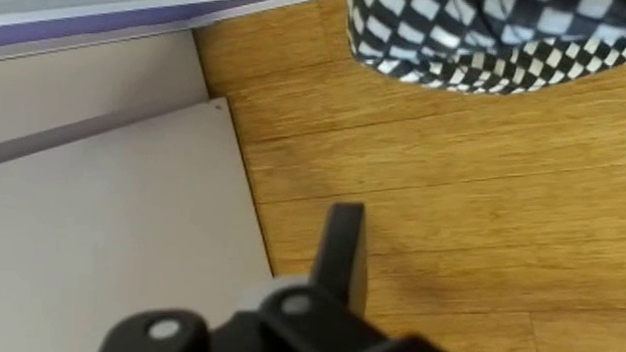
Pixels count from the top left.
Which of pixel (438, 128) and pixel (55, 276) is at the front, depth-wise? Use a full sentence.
Pixel (438, 128) and pixel (55, 276) differ in depth, and the closer of them is pixel (55, 276).

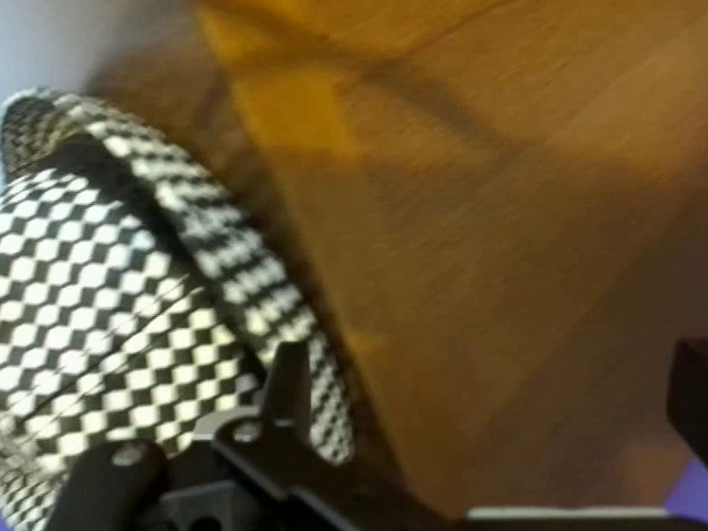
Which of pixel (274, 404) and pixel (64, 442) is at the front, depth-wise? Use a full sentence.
Pixel (274, 404) and pixel (64, 442) differ in depth, and the closer of them is pixel (274, 404).

